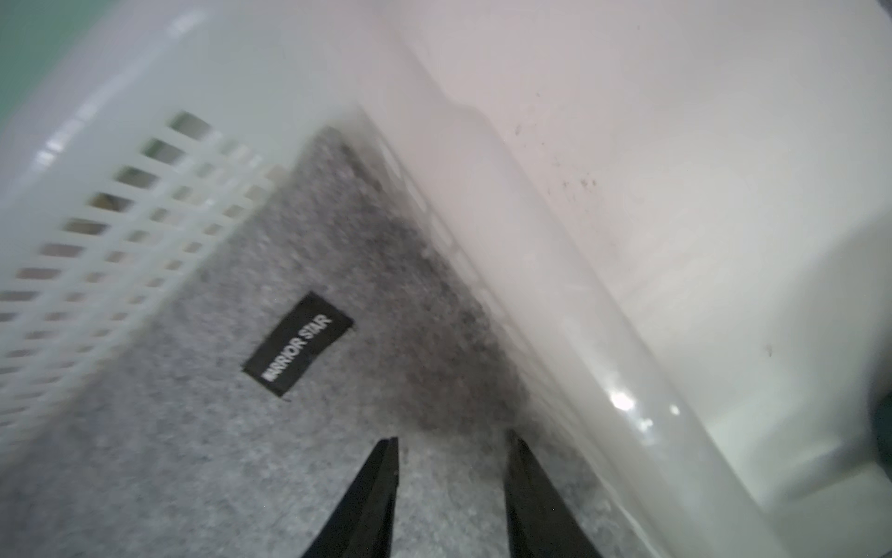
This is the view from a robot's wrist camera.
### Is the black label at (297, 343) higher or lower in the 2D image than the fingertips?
higher

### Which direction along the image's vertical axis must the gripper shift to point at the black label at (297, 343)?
up

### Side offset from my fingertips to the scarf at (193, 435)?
left by 10 centimeters

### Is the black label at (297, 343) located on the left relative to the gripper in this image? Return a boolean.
true

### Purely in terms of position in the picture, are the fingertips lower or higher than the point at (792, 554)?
higher

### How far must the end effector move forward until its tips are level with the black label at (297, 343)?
approximately 3 centimeters

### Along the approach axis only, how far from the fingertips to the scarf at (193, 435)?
approximately 2 centimeters

